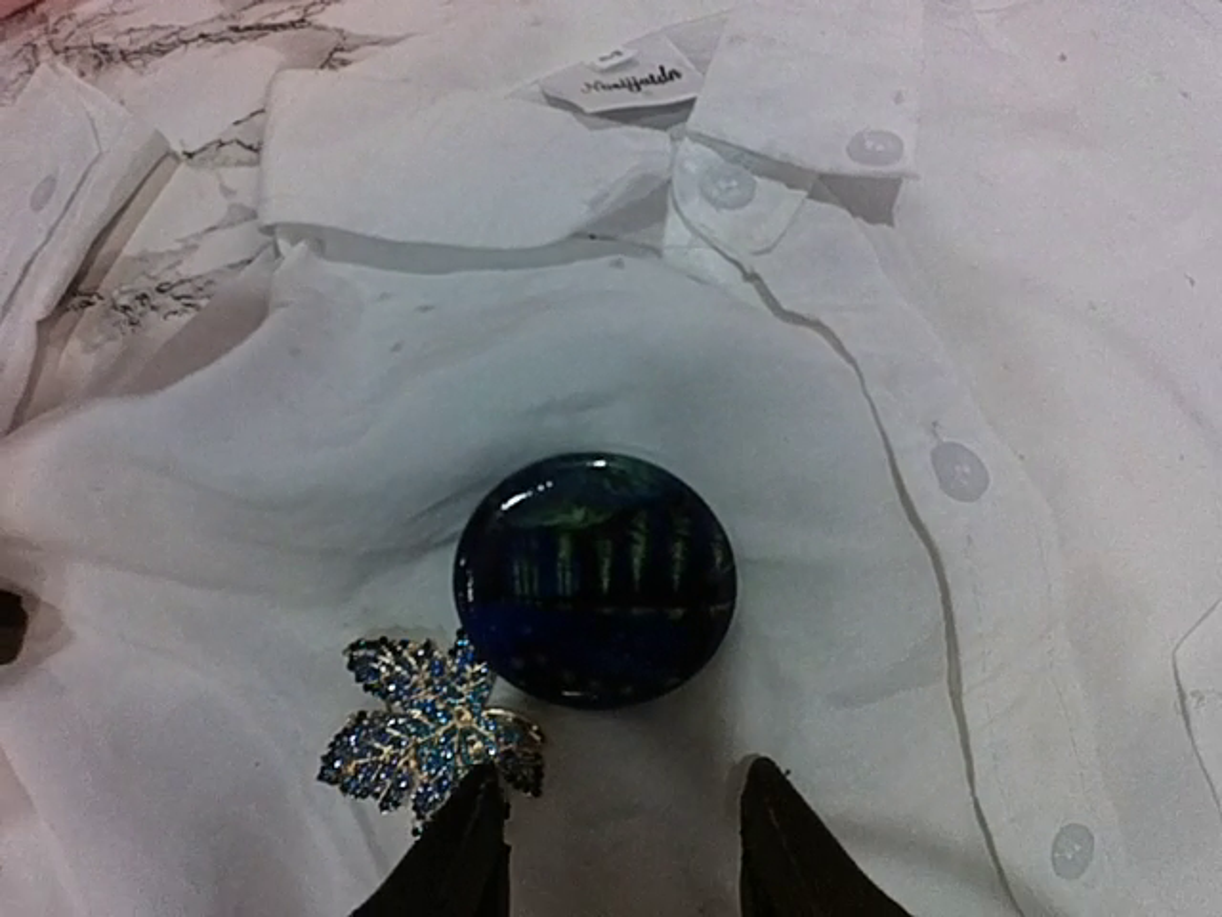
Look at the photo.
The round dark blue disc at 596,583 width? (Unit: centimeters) around 4.4 cm
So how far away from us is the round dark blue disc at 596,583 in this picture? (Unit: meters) around 0.098 m
